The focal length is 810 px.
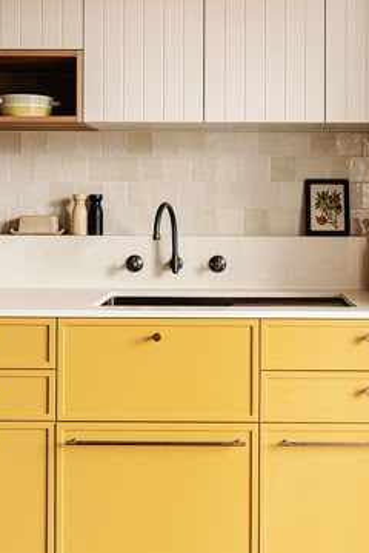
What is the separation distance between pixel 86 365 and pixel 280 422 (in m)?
0.63

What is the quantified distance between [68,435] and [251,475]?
0.59m

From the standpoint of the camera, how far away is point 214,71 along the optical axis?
9.12 feet

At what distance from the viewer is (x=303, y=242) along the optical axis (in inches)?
123

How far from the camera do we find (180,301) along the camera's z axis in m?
3.09

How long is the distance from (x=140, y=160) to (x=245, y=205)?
0.45m

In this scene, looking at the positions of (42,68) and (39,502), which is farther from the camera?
(42,68)

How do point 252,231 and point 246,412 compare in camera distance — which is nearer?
point 246,412

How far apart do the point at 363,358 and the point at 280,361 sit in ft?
0.86

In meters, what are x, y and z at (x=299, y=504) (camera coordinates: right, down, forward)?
(0.36, 0.70, 2.59)

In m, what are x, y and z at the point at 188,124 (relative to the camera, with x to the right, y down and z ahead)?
(0.01, -0.55, 2.86)

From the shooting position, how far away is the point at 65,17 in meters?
2.78

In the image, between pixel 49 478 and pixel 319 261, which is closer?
pixel 49 478

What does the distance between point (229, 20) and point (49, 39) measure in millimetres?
640

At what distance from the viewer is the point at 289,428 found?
2.58 m

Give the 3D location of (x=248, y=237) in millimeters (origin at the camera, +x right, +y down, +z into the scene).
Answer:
(249, -151, 3138)

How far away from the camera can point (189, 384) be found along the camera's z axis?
2583 millimetres

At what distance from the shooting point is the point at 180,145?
317 cm

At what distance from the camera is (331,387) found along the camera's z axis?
2.57 meters

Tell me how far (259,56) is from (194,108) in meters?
0.29

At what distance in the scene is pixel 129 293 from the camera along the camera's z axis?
3.05 meters
